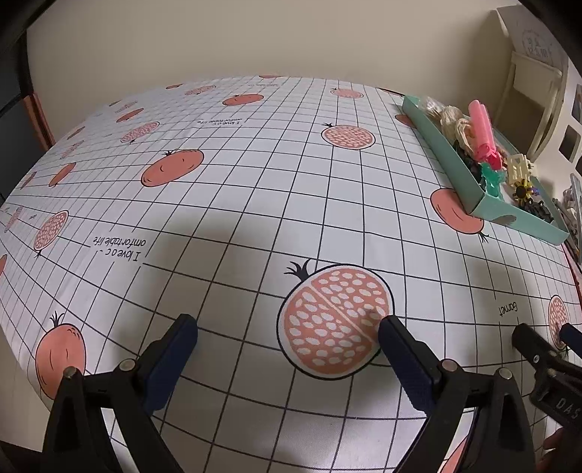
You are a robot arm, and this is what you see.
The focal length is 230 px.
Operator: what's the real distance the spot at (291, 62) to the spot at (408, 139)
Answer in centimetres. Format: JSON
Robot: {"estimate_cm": 42.2}
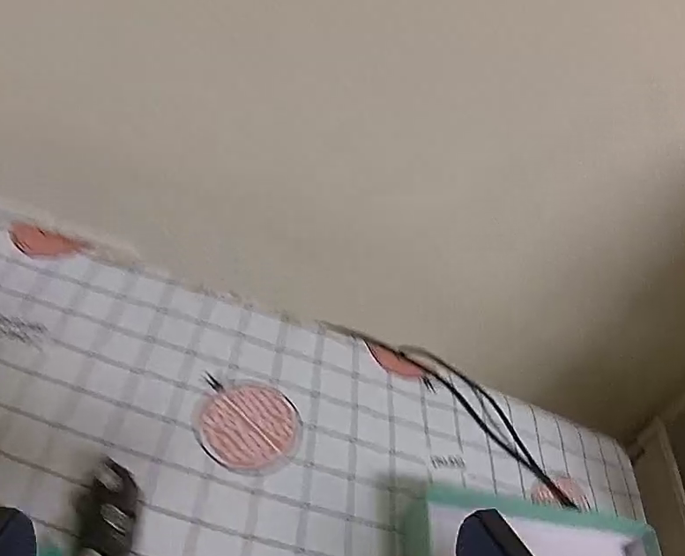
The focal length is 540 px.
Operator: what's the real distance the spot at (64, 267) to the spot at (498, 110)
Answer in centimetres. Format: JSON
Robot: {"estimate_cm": 34.0}
